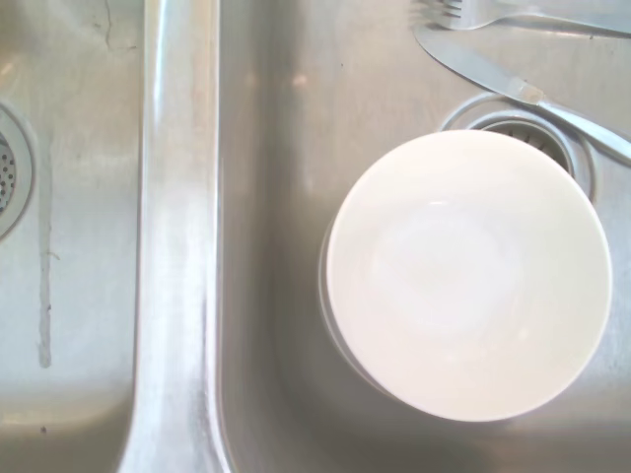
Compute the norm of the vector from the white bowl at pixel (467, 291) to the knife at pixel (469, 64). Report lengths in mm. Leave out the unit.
189
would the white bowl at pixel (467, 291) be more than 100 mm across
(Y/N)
Y.
